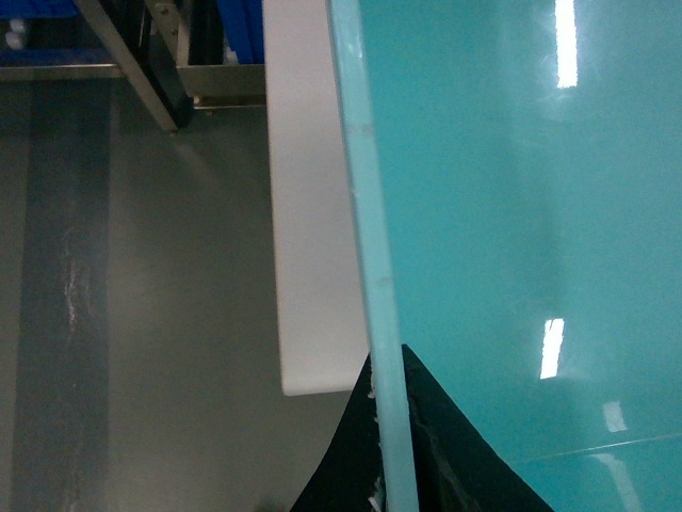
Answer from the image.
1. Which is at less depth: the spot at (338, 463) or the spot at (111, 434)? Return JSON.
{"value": "spot at (338, 463)"}
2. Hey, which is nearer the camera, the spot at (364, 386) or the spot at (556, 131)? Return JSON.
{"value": "spot at (364, 386)"}
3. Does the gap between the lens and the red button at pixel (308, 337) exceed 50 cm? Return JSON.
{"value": null}
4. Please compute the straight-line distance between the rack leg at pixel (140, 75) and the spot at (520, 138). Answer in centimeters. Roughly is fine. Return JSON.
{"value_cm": 84}
